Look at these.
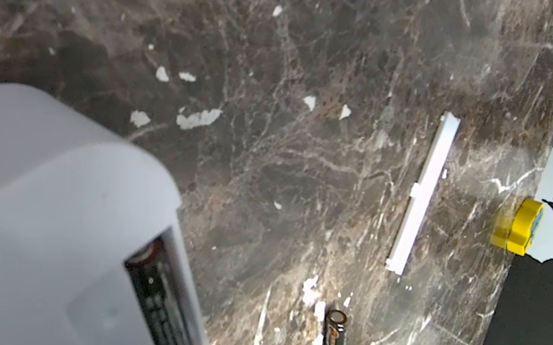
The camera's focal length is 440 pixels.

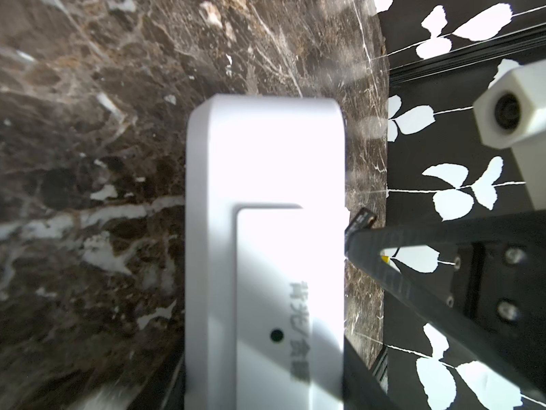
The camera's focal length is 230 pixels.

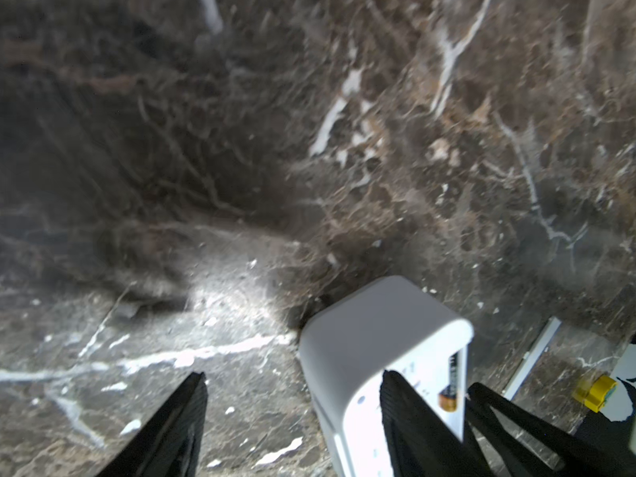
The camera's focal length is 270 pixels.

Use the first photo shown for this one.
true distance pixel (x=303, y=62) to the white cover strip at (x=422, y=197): 161 mm
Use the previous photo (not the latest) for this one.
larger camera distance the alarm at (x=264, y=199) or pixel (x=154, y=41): pixel (x=154, y=41)
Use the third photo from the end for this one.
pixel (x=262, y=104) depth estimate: 155 mm
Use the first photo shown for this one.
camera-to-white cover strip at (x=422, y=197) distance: 298 mm
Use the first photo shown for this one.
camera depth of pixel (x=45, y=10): 87 mm
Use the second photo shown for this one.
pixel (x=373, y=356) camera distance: 503 mm
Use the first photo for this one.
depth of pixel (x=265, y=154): 165 mm
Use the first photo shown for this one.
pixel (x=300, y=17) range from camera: 158 mm
